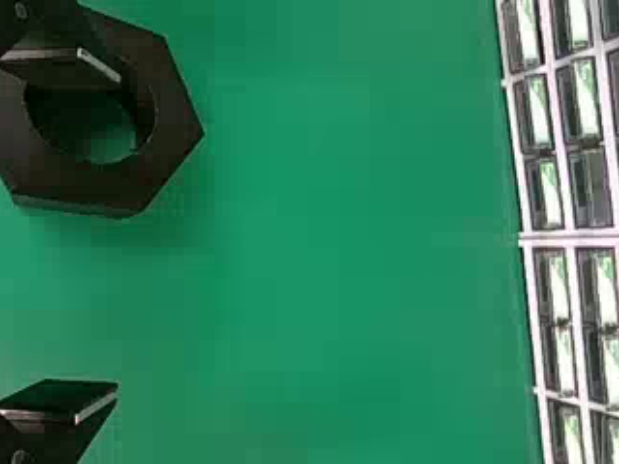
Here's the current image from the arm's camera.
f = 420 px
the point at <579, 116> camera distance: 14.7 inches
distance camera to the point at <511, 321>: 16.8 inches
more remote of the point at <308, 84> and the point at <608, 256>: the point at <608, 256>
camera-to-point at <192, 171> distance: 10.0 inches
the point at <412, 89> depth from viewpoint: 14.3 inches
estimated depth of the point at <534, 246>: 16.6 inches
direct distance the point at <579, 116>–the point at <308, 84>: 10.1 inches
